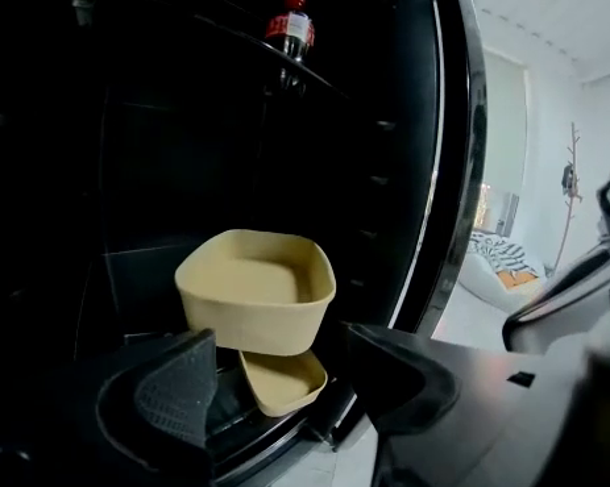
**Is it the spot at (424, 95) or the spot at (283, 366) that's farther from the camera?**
the spot at (283, 366)

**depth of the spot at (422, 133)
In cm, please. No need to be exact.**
18 centimetres

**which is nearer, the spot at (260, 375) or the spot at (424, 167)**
the spot at (424, 167)

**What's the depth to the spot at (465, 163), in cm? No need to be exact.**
17 centimetres

